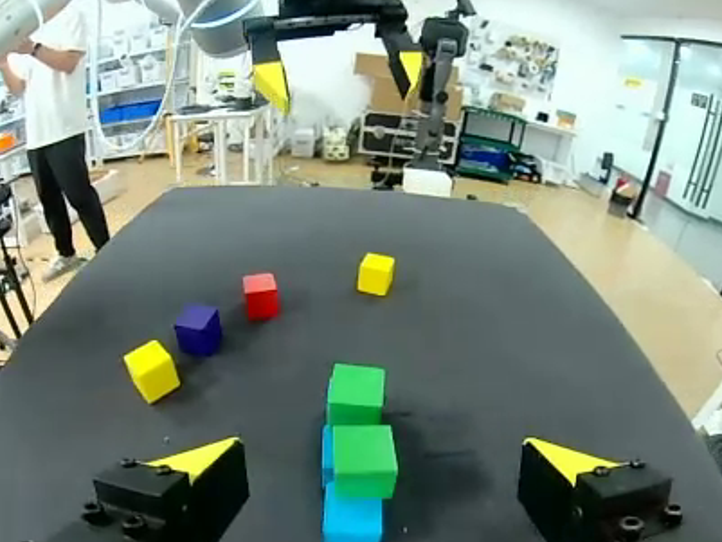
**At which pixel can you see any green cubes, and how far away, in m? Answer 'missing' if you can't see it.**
column 364, row 460, 0.16 m

